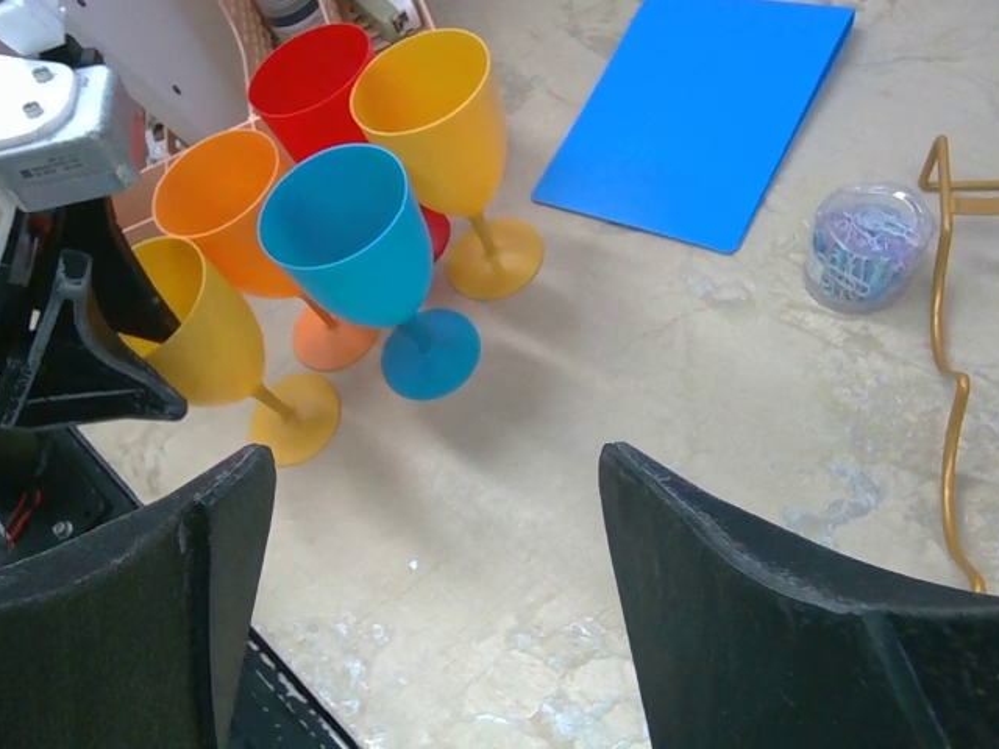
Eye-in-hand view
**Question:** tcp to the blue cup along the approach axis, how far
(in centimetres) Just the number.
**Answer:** 24.1

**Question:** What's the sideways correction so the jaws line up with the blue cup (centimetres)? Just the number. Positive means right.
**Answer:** -5.7

